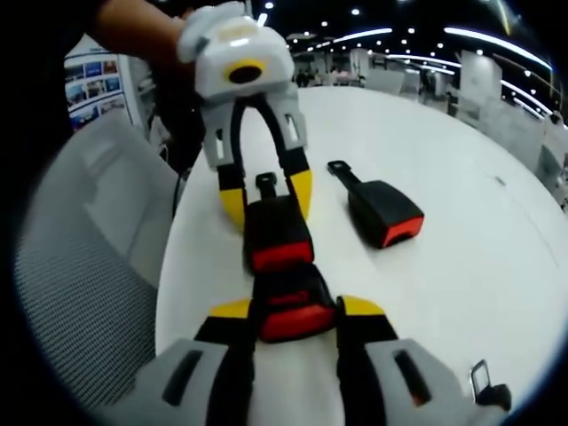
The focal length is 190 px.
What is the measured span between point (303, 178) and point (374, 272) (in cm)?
10.4

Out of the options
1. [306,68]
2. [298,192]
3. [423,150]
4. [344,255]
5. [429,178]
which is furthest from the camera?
[306,68]

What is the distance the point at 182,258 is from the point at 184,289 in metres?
0.037

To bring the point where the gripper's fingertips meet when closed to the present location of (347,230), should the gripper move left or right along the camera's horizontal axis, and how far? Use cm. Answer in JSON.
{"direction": "right", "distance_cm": 5.1}

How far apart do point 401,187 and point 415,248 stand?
99mm

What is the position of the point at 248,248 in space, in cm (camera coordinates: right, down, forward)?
(-3.0, 2.4, 13.4)

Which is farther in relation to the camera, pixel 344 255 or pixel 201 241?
pixel 201 241

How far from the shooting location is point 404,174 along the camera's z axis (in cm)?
23.5

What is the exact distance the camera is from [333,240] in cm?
16.5

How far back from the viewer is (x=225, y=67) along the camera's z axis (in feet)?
0.285

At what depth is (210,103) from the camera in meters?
0.131

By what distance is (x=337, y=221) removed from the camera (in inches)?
7.13

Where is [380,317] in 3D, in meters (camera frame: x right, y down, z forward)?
(0.046, 0.051, 0.077)

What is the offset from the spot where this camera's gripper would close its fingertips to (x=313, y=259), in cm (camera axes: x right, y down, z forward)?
(1.4, -3.0, 1.0)

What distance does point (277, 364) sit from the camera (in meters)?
0.093

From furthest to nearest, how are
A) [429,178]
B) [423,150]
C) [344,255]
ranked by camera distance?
[423,150]
[429,178]
[344,255]

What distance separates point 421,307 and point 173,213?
30.4cm

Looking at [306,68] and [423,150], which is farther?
[306,68]

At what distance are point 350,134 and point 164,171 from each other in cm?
36.4

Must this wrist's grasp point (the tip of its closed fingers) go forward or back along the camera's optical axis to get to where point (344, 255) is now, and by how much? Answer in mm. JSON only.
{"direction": "forward", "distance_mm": 26}

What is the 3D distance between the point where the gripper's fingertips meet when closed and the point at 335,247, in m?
0.060

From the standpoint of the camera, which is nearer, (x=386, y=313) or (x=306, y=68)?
(x=386, y=313)

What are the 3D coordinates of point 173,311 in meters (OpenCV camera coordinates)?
(-0.099, 0.080, 0.122)

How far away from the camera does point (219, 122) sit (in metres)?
0.146

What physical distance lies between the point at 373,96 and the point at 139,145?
1.074 metres

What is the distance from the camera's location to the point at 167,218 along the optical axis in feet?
0.716

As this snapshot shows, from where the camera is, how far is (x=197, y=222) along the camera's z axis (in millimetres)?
201
